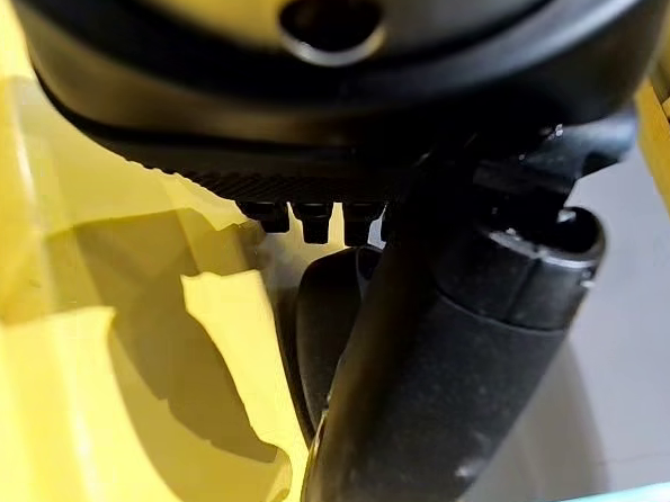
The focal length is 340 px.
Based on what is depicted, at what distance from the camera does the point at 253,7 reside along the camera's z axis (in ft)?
0.145

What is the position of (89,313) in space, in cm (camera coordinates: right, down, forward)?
(-6.1, 1.6, 8.7)

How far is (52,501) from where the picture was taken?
70mm

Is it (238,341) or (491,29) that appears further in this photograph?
(238,341)

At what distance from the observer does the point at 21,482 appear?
0.069 m

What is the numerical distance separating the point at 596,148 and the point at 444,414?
0.185 feet

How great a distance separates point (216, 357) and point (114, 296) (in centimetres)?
3.8

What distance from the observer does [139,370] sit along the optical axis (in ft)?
0.305

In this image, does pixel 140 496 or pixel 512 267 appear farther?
pixel 140 496

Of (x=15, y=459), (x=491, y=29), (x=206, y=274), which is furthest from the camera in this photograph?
(x=206, y=274)

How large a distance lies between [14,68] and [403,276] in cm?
10.8

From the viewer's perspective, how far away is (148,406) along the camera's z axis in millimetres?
91

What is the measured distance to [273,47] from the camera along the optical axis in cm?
4.8

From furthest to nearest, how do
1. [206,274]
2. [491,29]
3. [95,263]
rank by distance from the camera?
[206,274] → [95,263] → [491,29]

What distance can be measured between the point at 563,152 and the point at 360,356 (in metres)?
0.055

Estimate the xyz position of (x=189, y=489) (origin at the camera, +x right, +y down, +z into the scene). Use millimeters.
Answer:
(-40, 66, 94)

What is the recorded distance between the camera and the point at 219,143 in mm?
61

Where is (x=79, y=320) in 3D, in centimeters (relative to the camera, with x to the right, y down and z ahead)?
(-6.2, 1.7, 8.4)

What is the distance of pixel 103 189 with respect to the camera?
3.94 inches

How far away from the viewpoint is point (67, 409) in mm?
76

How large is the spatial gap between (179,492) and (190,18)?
0.108 meters

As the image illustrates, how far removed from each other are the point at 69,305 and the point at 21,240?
18 millimetres

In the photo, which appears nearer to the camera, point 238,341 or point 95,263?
point 95,263
